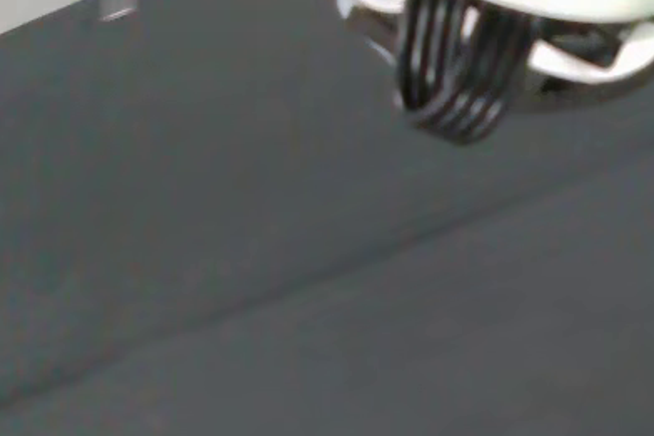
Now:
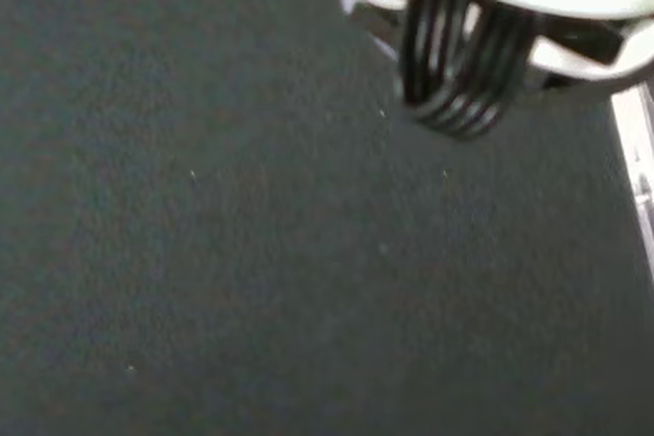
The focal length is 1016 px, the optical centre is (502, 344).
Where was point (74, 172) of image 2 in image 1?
out of view
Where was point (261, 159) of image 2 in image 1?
out of view
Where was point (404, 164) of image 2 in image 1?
out of view
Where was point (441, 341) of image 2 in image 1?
out of view
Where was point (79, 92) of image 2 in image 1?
out of view
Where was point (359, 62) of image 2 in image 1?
out of view
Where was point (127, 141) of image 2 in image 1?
out of view
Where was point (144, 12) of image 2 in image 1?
out of view
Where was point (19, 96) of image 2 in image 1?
out of view
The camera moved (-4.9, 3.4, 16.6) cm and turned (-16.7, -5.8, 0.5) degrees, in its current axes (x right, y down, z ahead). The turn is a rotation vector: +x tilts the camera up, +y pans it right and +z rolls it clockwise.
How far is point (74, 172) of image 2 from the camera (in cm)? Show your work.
Match in image 1: out of view, so can't triangulate
Depth by eye ≈ 31.9 cm
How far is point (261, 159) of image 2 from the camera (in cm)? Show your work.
Match in image 1: out of view, so can't triangulate
Depth by eye ≈ 29.1 cm
